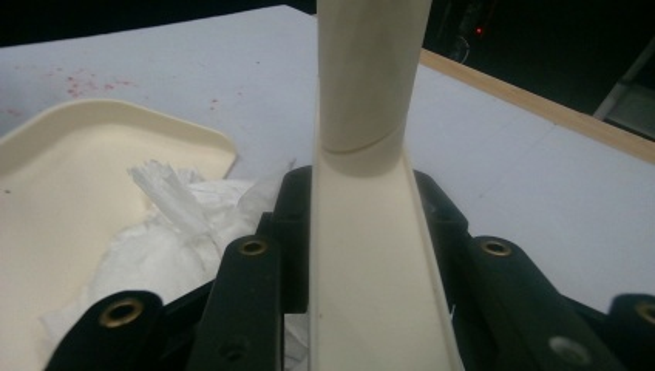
Depth estimate for the spot at pixel (380, 285), please. No need to be exact. Write numbers in words.
Seven centimetres.
Camera-to-brush located at (363, 76) range? No need to be exact. Write numbers in words.
Eight centimetres.
Give me the range from the camera to the spot at pixel (111, 266). No need to be exact. Write numbers in words.
Thirteen centimetres.
Give me the range from the camera to the spot at pixel (73, 161). No need to be exact. Write numbers in words.
Twenty-one centimetres.
